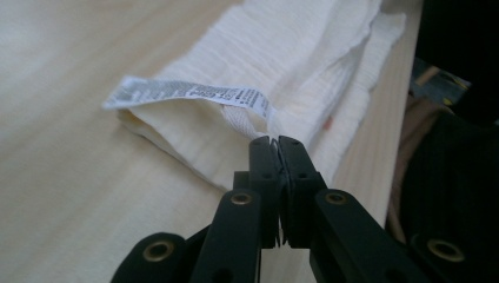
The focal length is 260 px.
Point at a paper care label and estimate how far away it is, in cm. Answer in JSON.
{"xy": [138, 91], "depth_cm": 15.0}
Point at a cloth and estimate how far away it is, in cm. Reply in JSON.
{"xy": [298, 50], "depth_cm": 22.3}
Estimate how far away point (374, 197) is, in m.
0.164
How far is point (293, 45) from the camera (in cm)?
22.5
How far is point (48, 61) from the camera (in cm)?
16.1
